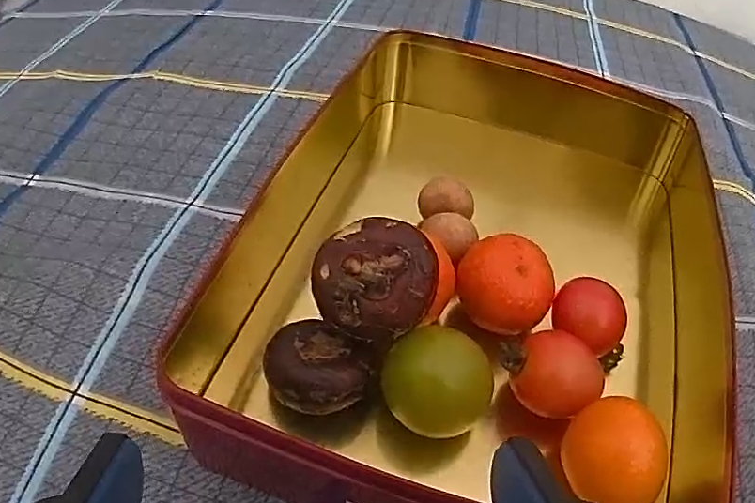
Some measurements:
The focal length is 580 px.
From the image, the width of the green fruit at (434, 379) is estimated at 3.8 cm.
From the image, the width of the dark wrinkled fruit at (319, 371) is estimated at 3.5 cm.
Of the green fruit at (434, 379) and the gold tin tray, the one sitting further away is the gold tin tray.
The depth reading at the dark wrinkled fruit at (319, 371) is 18.7 cm.
